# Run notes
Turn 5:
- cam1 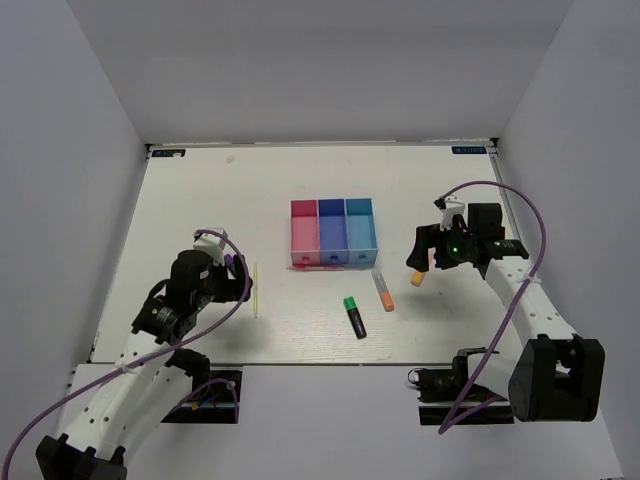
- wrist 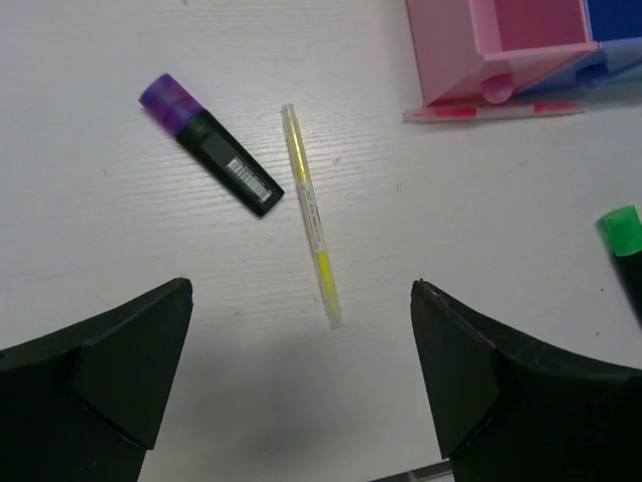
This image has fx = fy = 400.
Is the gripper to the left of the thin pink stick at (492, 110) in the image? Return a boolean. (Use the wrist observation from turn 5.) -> True
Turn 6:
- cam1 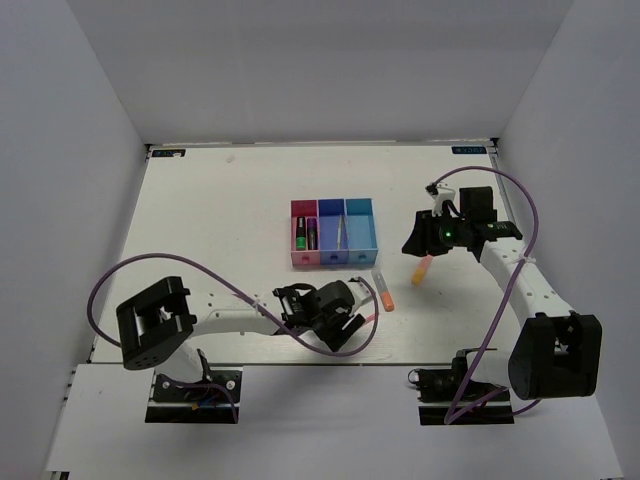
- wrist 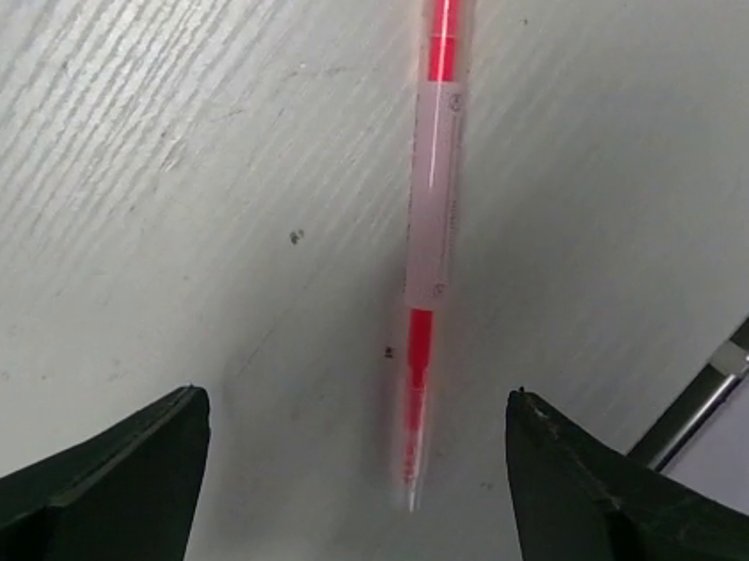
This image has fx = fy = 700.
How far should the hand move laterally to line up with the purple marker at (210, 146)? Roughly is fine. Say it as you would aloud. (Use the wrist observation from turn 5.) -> Left six centimetres
